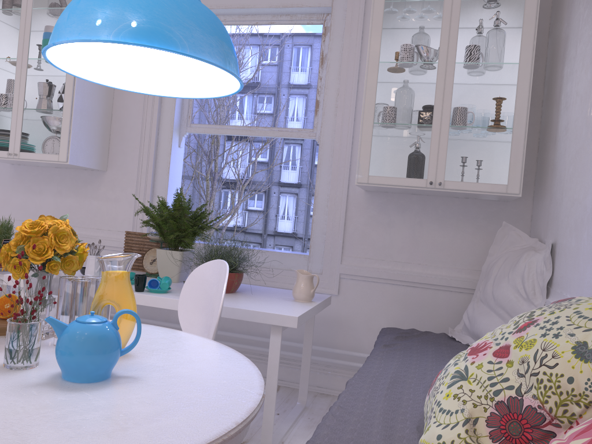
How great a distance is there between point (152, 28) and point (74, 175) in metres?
2.66

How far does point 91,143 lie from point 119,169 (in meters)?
0.25

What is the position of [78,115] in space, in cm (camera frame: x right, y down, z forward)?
(-137, -67, 323)

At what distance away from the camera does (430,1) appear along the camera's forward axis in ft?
8.64

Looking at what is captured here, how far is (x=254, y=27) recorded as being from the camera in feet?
11.4

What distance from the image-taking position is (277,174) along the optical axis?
674 centimetres

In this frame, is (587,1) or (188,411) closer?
(188,411)

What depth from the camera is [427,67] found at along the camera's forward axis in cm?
263

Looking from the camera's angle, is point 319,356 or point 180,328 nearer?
point 319,356

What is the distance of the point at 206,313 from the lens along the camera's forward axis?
2.00m

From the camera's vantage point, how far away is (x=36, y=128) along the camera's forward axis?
128 inches

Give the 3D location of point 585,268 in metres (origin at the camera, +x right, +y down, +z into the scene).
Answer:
(1.01, 0.16, 1.79)

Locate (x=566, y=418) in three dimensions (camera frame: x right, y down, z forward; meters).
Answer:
(0.49, 0.36, 0.93)

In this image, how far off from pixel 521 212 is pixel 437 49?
1.02 m

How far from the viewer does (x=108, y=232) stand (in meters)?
3.54

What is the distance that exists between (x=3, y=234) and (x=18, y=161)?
497mm

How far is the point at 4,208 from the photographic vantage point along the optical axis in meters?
3.78

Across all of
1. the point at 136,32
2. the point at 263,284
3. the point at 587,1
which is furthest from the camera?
the point at 263,284

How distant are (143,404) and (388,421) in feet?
2.38

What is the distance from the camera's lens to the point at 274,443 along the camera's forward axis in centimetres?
230

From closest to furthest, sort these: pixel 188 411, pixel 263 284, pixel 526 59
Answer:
pixel 188 411 < pixel 526 59 < pixel 263 284

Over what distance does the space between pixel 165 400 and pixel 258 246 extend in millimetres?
5742

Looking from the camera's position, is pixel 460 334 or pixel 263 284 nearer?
pixel 460 334
